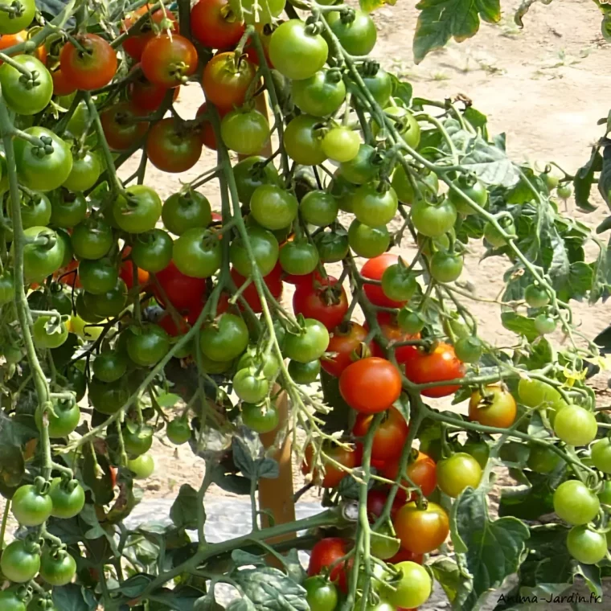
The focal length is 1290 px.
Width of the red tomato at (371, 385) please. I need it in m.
Approximately 0.031 m.
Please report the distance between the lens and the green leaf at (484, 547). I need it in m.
Close to 0.648 m.
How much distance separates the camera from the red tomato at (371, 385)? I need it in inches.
That's 25.3 in.
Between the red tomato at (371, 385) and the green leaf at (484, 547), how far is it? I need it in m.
I'd say 0.100 m.
